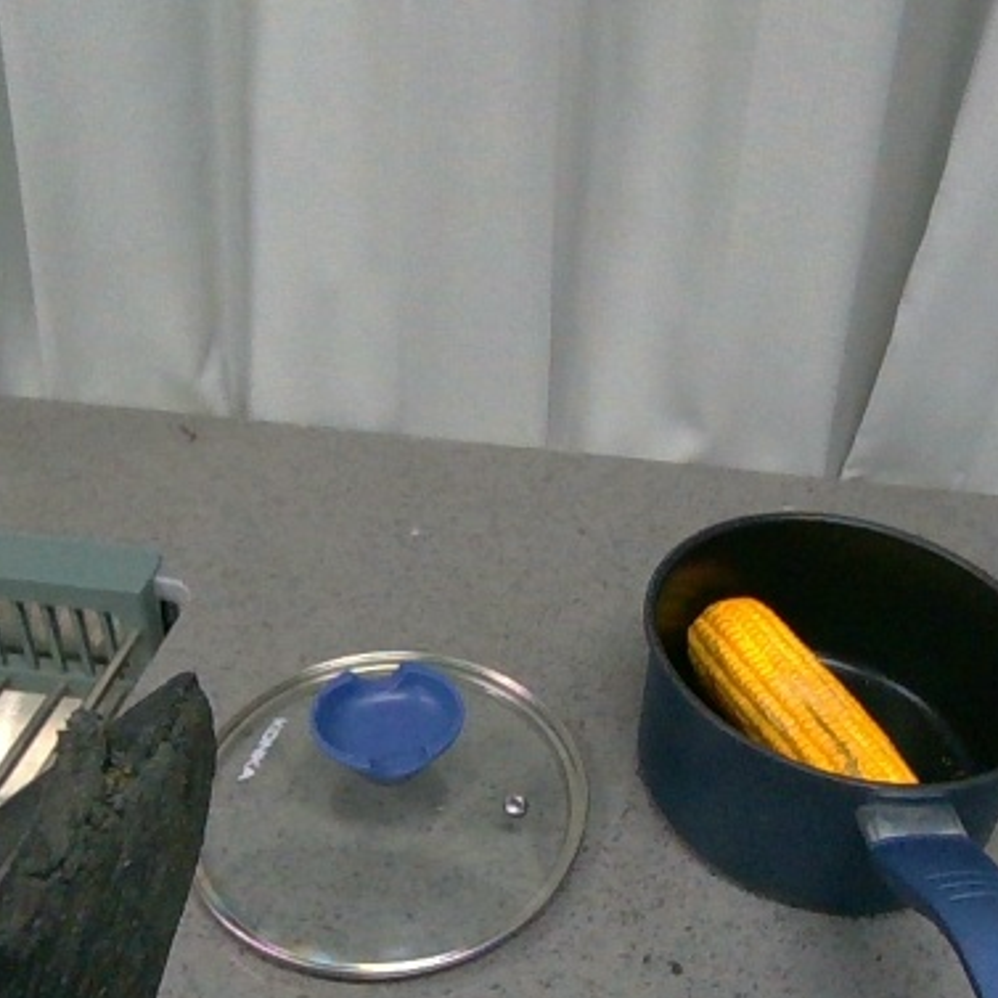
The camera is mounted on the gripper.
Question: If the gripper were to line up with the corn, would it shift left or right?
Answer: right

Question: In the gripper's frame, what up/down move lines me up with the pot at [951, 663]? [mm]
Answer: down 236

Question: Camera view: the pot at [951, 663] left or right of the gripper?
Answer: right

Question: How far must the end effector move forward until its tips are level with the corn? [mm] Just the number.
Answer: 261

